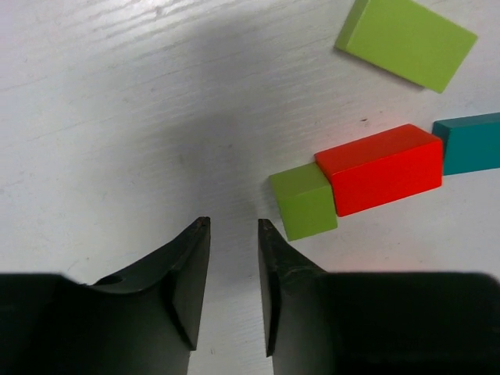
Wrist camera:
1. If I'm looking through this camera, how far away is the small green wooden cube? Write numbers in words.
One hundred thirty-eight millimetres
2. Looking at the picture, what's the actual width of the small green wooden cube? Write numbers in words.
Twenty-five millimetres
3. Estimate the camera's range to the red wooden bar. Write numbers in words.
One hundred thirty-four millimetres
